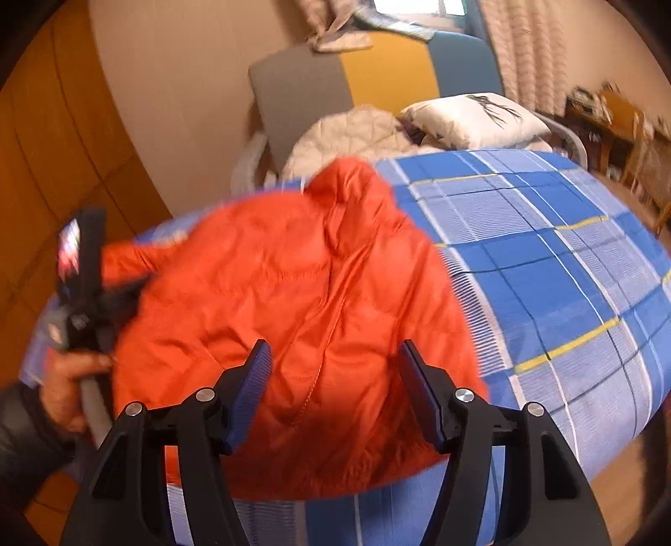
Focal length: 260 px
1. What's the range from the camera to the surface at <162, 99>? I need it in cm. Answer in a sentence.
Along the camera's viewing axis, the surface at <162, 99> is 95.2 centimetres out.
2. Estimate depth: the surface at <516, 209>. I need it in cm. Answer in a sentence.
The camera is separated from the surface at <516, 209> by 30.3 centimetres.
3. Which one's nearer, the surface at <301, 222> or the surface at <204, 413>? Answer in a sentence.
Depth-wise, of the surface at <301, 222> and the surface at <204, 413>, the nearer is the surface at <204, 413>.
